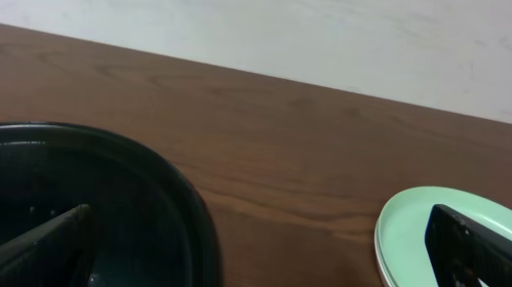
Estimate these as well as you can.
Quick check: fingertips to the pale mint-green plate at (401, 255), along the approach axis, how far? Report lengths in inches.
5.8 inches
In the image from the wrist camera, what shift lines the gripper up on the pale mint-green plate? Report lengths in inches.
5.1 inches to the right, then 6.7 inches down
